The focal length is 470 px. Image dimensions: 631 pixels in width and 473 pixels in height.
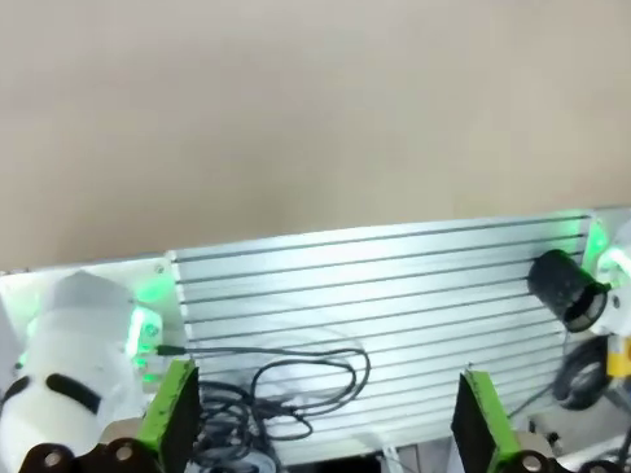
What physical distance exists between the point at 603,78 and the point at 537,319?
16.77 inches

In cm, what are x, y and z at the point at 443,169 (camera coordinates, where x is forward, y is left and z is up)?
(39.6, -11.1, 5.9)

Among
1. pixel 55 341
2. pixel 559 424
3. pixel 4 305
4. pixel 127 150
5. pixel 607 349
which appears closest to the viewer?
pixel 127 150

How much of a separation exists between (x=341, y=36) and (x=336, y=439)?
0.62 metres

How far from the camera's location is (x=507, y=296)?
656 millimetres

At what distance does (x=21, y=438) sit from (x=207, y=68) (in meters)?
0.34

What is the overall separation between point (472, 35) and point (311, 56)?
0.441ft

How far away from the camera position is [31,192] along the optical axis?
1.123 feet

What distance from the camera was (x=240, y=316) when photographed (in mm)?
590

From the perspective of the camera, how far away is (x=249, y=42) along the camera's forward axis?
12.83 inches

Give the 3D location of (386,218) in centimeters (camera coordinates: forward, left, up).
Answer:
(40.7, -6.2, 1.6)

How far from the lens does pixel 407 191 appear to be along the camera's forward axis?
399mm

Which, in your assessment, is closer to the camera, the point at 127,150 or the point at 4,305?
the point at 127,150

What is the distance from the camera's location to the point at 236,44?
0.33 metres

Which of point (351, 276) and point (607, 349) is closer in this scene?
point (351, 276)

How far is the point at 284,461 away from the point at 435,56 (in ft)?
2.15

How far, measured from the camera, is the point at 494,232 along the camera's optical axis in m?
0.61

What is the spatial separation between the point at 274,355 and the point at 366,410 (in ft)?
0.64

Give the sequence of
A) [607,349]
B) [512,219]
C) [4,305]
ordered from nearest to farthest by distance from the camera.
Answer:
[4,305] → [512,219] → [607,349]

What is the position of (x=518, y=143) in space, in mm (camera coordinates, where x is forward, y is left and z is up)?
(396, -185, 86)

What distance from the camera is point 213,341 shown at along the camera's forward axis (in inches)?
23.49

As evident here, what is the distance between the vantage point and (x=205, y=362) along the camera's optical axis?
1.985 ft

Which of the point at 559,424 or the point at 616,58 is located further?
the point at 559,424
